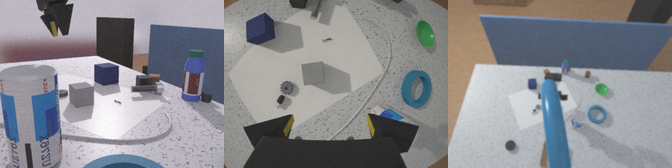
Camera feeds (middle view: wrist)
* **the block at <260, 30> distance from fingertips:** 21.6 cm
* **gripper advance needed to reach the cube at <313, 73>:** 10.8 cm
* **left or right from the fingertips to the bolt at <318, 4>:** left
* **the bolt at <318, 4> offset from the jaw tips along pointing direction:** 15.4 cm
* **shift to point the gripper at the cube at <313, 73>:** left 3.7 cm, then up 2.6 cm
